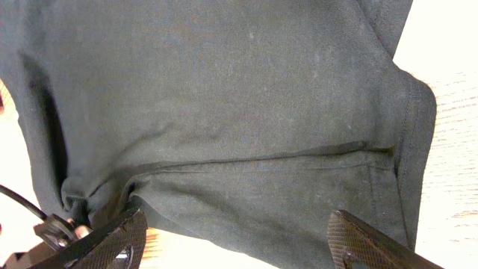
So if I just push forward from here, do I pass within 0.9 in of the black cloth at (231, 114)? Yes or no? Yes
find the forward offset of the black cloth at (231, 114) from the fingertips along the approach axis Along where the gripper points, the separation between its tips and the black cloth at (231, 114) is 15.1 cm.
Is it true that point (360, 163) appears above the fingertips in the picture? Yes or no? Yes.
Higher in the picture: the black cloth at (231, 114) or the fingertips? The black cloth at (231, 114) is higher in the picture.
